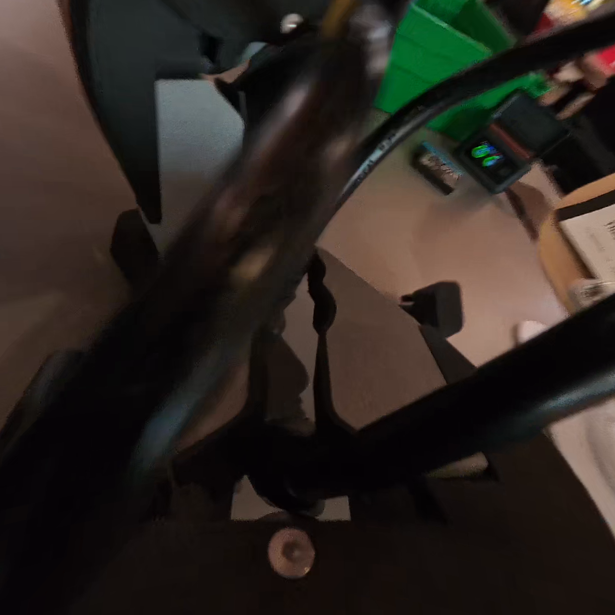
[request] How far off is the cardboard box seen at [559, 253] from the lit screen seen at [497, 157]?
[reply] It's about 0.242 m.
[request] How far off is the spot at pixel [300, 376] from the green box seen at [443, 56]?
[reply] It's about 0.361 m.
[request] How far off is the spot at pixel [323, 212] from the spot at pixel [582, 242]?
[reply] It's about 0.234 m.
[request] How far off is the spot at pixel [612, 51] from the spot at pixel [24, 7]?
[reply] It's about 1.974 m.
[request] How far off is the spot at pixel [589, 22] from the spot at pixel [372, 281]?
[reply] It's about 0.205 m.
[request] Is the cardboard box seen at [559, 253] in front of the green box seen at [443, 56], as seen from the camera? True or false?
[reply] True
